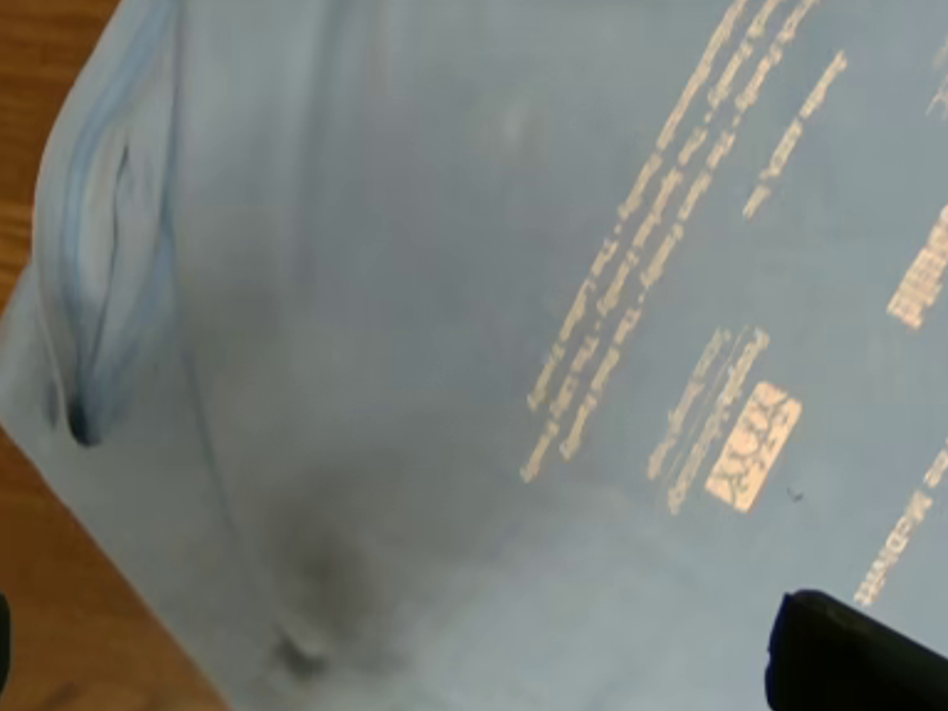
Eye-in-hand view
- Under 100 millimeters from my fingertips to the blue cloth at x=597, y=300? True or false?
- False.
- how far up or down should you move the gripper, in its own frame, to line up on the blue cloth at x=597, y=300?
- 32 millimeters down.
